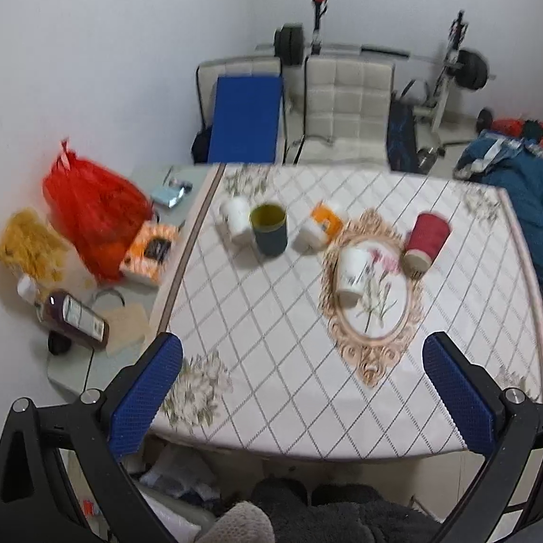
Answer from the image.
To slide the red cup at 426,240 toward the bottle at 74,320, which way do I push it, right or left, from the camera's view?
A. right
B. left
B.
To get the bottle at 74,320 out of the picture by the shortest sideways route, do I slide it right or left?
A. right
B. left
B.
